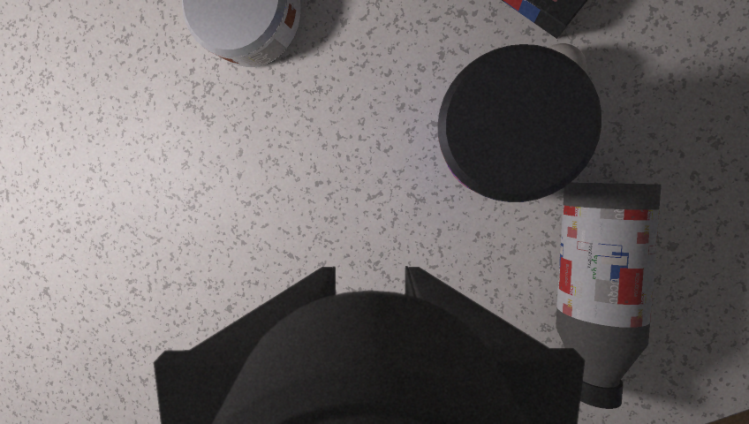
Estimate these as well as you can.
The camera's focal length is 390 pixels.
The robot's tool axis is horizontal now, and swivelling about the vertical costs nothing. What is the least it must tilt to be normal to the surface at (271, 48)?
0°
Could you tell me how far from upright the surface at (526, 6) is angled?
1°
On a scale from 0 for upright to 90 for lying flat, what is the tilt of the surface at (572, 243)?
27°
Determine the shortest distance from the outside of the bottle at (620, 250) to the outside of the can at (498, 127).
1.4cm
